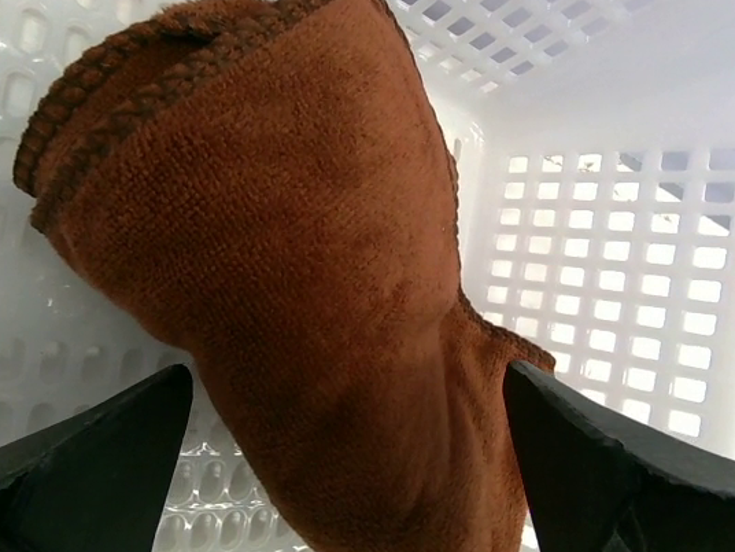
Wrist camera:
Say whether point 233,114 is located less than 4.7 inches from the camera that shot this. yes
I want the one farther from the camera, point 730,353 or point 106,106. point 730,353
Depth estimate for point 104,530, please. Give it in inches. 3.9 inches
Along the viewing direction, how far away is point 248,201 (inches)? 3.5 inches
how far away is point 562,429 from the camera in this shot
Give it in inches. 4.1 inches
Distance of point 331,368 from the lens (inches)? 4.0 inches
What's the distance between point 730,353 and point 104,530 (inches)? 6.6 inches
